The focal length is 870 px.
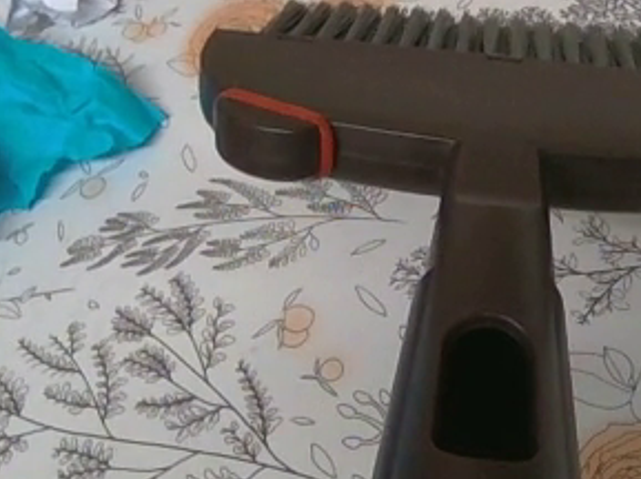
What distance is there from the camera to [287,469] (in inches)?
9.05

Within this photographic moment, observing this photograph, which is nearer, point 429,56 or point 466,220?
point 466,220

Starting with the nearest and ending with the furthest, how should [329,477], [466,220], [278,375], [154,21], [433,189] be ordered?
[466,220] < [433,189] < [329,477] < [278,375] < [154,21]

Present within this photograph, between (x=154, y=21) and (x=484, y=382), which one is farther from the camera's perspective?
(x=154, y=21)

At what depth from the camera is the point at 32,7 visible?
14.09 inches

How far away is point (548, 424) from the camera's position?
9.9 cm

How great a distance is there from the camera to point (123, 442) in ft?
0.820

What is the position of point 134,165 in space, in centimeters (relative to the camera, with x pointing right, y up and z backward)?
(-6.3, 2.6, -31.0)

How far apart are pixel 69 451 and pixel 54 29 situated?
188 mm

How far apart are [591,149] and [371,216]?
102 mm

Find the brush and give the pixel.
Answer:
[491, 123]

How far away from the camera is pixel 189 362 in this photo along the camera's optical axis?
0.258 metres

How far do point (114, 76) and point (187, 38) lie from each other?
31mm

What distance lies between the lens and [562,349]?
0.115 m

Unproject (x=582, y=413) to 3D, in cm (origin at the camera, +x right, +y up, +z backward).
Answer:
(6.6, -4.4, -21.2)

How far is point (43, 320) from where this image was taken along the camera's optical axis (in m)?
0.283

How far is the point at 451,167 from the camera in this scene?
0.166 metres

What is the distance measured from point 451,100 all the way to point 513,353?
8.8cm
